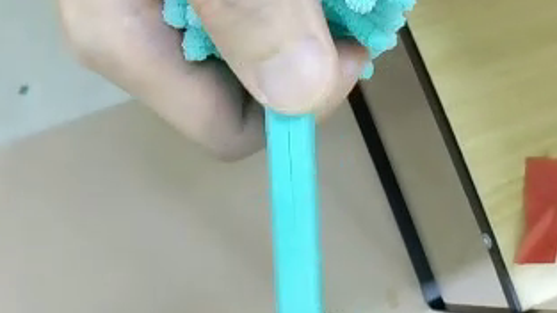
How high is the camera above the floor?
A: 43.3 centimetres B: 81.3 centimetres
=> A
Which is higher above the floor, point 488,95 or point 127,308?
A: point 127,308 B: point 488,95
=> B
